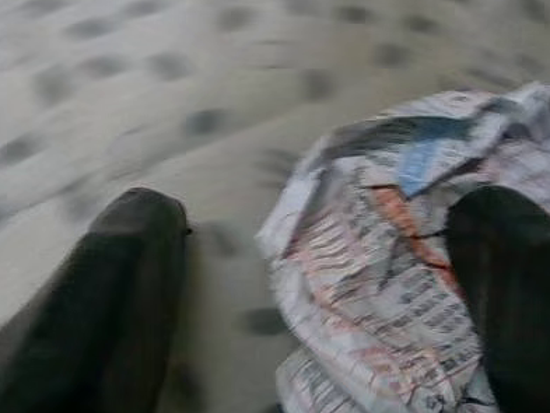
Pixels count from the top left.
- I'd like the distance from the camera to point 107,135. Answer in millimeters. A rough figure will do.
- Somewhere near 110 mm.
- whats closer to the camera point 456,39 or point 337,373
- I'd say point 337,373.
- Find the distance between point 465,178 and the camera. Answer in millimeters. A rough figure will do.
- Roughly 107 mm.
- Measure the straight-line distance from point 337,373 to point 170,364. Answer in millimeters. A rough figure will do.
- Close to 27 mm.
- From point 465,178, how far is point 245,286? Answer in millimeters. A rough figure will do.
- Roughly 46 mm in a straight line.
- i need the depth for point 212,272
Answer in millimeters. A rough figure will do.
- Roughly 100 mm.
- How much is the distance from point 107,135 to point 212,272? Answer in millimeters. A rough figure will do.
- Somewhere around 35 mm.
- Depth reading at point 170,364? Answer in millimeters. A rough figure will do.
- That's 92 mm.
